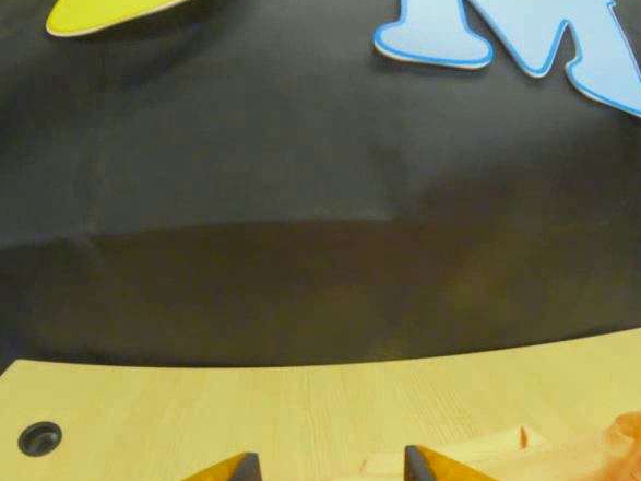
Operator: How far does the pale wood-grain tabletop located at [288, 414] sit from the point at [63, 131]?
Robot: around 16.2 in
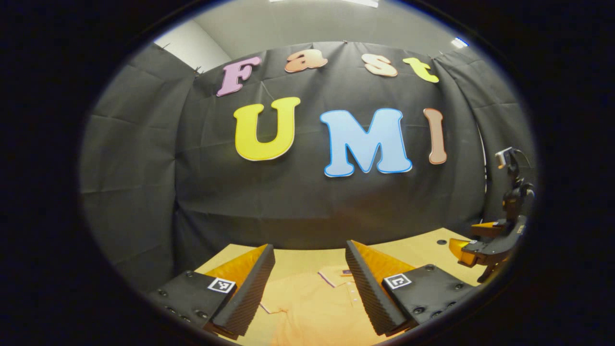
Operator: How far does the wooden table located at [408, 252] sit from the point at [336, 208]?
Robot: around 15.7 in
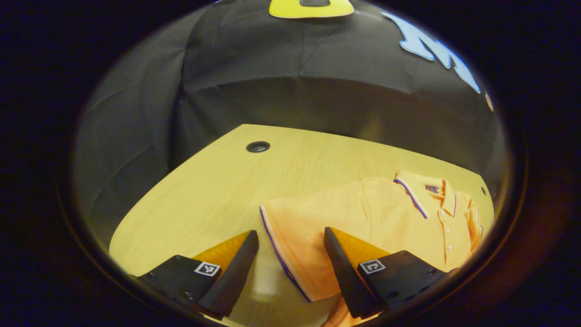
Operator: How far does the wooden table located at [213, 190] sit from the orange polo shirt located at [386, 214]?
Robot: around 10.3 in
